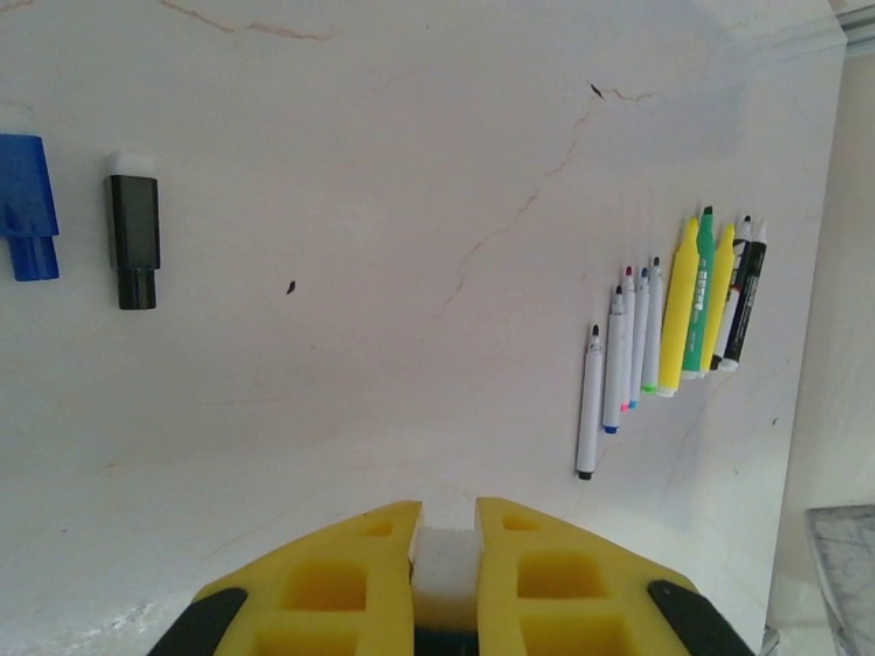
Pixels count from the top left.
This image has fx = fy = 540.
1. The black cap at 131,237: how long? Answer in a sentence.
That's around 0.035 m.
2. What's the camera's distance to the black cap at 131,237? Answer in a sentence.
It's roughly 0.138 m from the lens.
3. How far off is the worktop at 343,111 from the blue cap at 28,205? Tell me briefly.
About 0.102 m.
